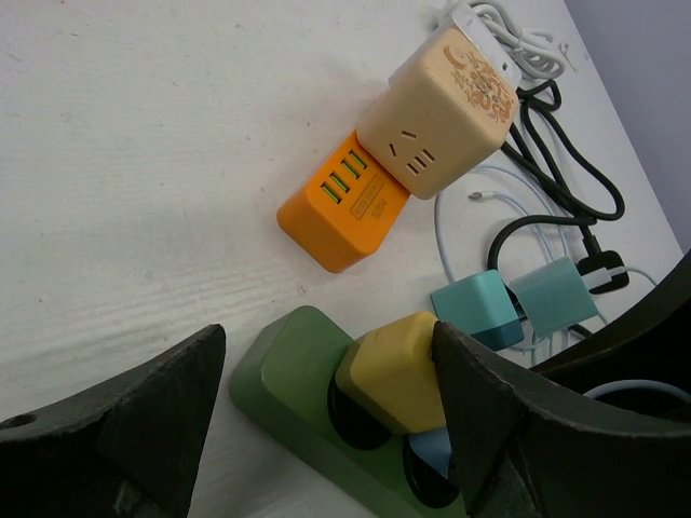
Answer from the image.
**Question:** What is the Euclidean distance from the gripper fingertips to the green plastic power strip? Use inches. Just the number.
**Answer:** 1.2

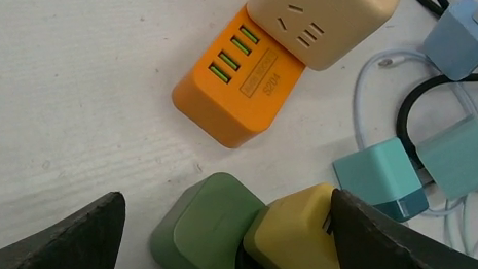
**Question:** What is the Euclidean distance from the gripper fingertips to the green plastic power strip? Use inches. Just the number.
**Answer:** 1.4

